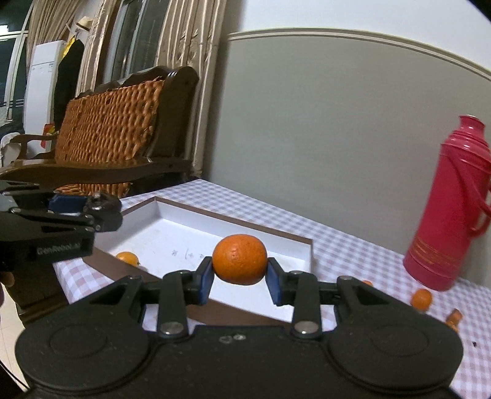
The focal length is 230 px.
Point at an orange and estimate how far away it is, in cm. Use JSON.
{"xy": [239, 259], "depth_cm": 13.1}
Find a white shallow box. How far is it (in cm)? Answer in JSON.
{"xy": [169, 236], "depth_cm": 41.4}
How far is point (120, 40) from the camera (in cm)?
144.2
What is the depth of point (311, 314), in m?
0.064
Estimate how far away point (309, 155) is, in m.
0.617
